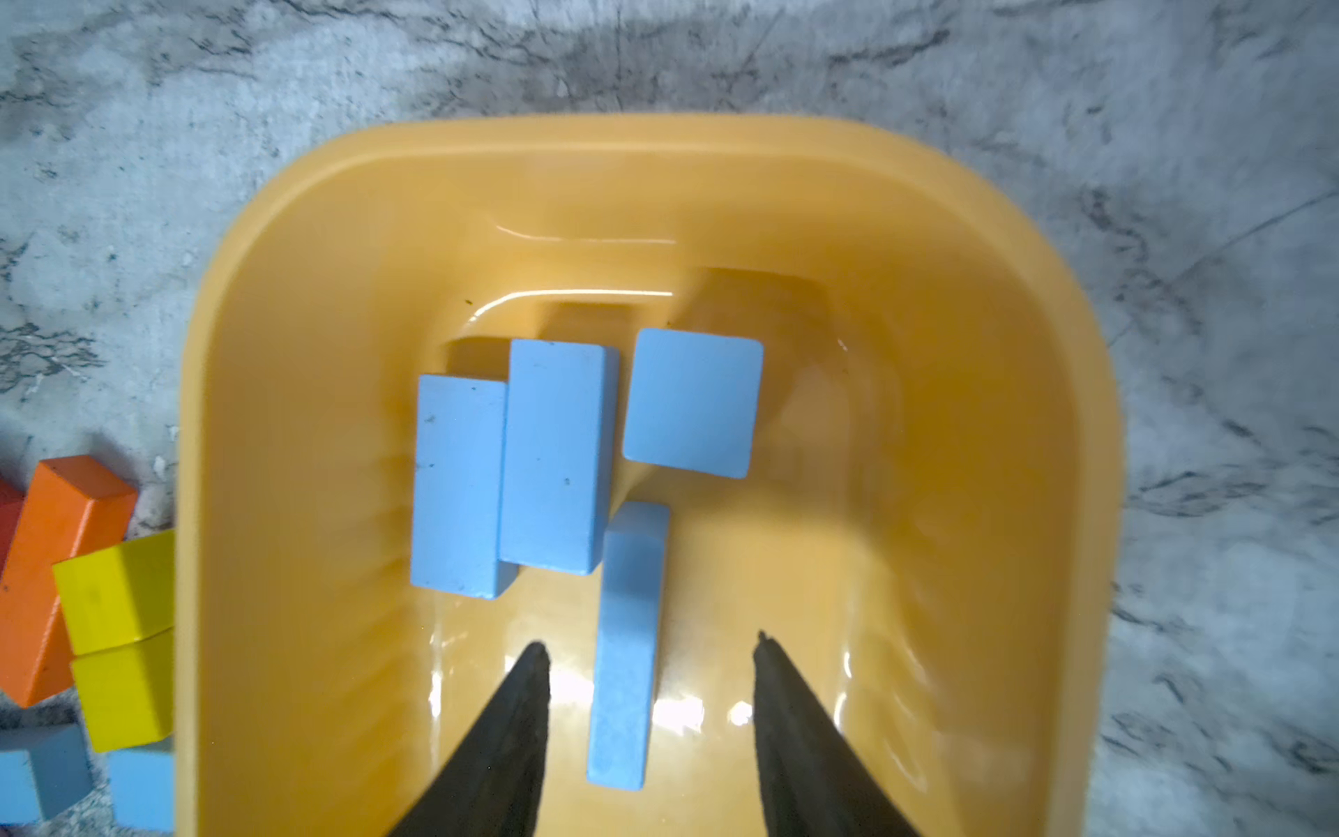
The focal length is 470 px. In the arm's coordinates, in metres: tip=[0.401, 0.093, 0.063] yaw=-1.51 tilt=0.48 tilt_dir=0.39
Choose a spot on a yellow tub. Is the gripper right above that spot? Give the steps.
Yellow tub: pixel (909, 542)
Spot straight below the gripper: (681, 585)
Gap right in the image ≈ 0.058 m
Gap up in the image ≈ 0.018 m
Image right, in the arm's axes = (cos(yaw), sin(yaw)) = (cos(-1.51), sin(-1.51)) = (0.061, -0.998)
Image up, in the arm's axes = (-sin(yaw), cos(yaw)) = (0.998, 0.061)
Move = gap right · image right + gap up · image up = 0.058 · (0.061, -0.998) + 0.018 · (0.998, 0.061) = (0.022, -0.057) m
New position = tip + move = (0.401, 0.093) + (0.022, -0.057) = (0.423, 0.036) m
Distance to move = √(0.022² + (-0.057)²) = 0.061 m
Lined up (within 0.02 m)? 0.061 ≥ 0.02, so no
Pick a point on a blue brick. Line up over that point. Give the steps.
Blue brick: pixel (639, 527)
Spot straight below the gripper: (681, 585)
Gap right in the image ≈ -0.009 m
Gap up in the image ≈ 0.022 m
Image right, in the arm's axes = (cos(yaw), sin(yaw)) = (cos(-1.51), sin(-1.51)) = (0.061, -0.998)
Image up, in the arm's axes = (-sin(yaw), cos(yaw)) = (0.998, 0.061)
Move = gap right · image right + gap up · image up = -0.009 · (0.061, -0.998) + 0.022 · (0.998, 0.061) = (0.021, 0.010) m
New position = tip + move = (0.401, 0.093) + (0.021, 0.010) = (0.422, 0.103) m
Distance to move = √(0.021² + 0.010²) = 0.023 m
Already lined up (within 0.02 m)? 0.023 ≥ 0.02, so no
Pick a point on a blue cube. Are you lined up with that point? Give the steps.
Blue cube: pixel (694, 373)
Spot straight below the gripper: (681, 585)
Gap right in the image ≈ 0.006 m
Gap up in the image ≈ 0.058 m
Image right, in the arm's axes = (cos(yaw), sin(yaw)) = (cos(-1.51), sin(-1.51)) = (0.061, -0.998)
Image up, in the arm's axes = (-sin(yaw), cos(yaw)) = (0.998, 0.061)
Move = gap right · image right + gap up · image up = 0.006 · (0.061, -0.998) + 0.058 · (0.998, 0.061) = (0.058, -0.002) m
New position = tip + move = (0.401, 0.093) + (0.058, -0.002) = (0.459, 0.091) m
Distance to move = √(0.058² + (-0.002)²) = 0.058 m
Lined up (within 0.02 m)? 0.058 ≥ 0.02, so no
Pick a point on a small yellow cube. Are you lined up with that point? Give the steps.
Small yellow cube: pixel (114, 585)
Spot straight below the gripper: (681, 585)
Gap right in the image ≈ -0.182 m
Gap up in the image ≈ -0.006 m
Image right, in the arm's axes = (cos(yaw), sin(yaw)) = (cos(-1.51), sin(-1.51)) = (0.061, -0.998)
Image up, in the arm's axes = (-sin(yaw), cos(yaw)) = (0.998, 0.061)
Move = gap right · image right + gap up · image up = -0.182 · (0.061, -0.998) + (-0.006) · (0.998, 0.061) = (-0.017, 0.181) m
New position = tip + move = (0.401, 0.093) + (-0.017, 0.181) = (0.384, 0.274) m
Distance to move = √((-0.017)² + 0.181²) = 0.182 m
Lined up (within 0.02 m)? 0.182 ≥ 0.02, so no
